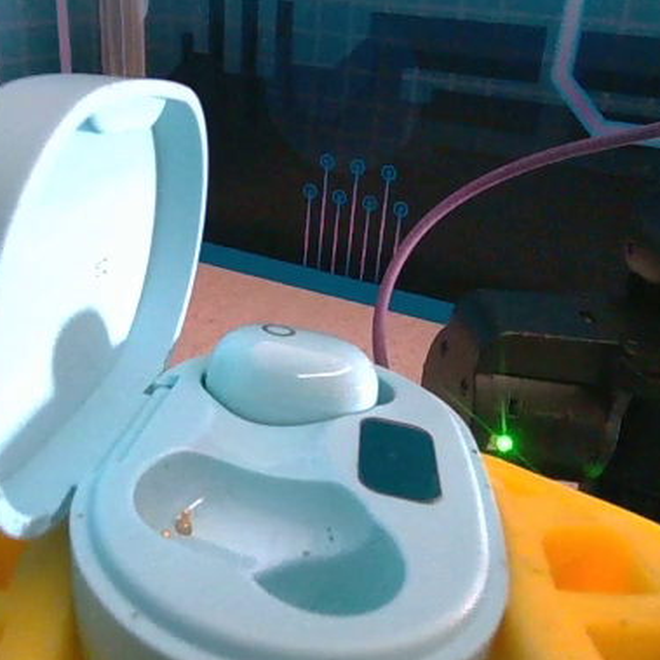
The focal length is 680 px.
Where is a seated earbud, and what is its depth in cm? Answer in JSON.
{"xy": [279, 377], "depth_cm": 7.6}
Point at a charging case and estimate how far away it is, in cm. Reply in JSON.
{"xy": [234, 538], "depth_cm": 6.0}
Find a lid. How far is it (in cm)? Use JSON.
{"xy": [44, 265], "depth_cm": 6.6}
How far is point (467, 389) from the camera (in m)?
0.25
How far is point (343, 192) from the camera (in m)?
0.78
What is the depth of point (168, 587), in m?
0.05
